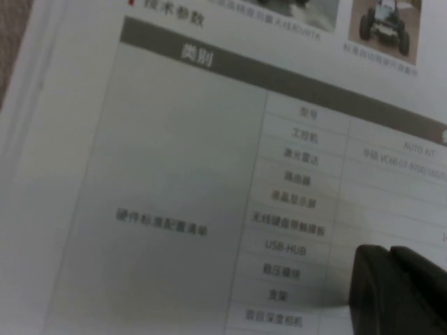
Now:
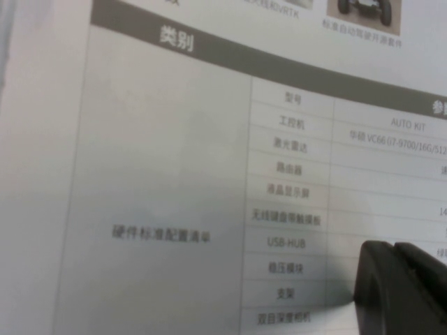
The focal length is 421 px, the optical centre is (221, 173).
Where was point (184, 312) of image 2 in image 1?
out of view
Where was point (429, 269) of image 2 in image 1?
on the gripper
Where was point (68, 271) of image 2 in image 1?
out of view
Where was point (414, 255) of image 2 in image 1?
on the gripper
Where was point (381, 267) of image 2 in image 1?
on the gripper
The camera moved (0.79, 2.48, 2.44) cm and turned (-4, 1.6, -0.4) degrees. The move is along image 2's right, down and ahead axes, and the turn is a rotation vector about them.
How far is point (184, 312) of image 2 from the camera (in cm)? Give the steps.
In image 1: out of view, so can't triangulate
Depth: about 11.5 cm
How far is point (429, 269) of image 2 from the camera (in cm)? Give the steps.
In image 1: it moves with the camera, so can't triangulate
Depth: about 9.5 cm
